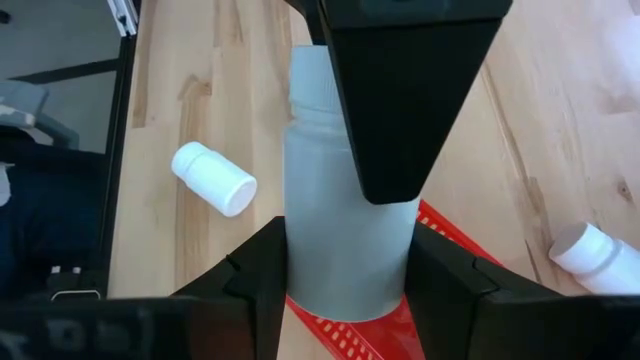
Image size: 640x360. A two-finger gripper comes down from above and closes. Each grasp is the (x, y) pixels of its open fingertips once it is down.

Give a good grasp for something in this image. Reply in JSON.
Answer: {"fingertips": [[198, 208], [239, 154]]}

